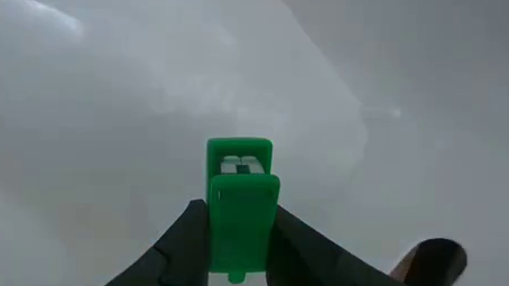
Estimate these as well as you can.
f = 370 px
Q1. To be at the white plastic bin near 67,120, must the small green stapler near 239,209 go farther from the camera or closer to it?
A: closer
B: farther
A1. B

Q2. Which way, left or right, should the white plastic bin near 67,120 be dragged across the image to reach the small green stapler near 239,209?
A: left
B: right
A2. B

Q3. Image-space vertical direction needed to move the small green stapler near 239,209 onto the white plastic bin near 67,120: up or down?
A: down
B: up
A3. B

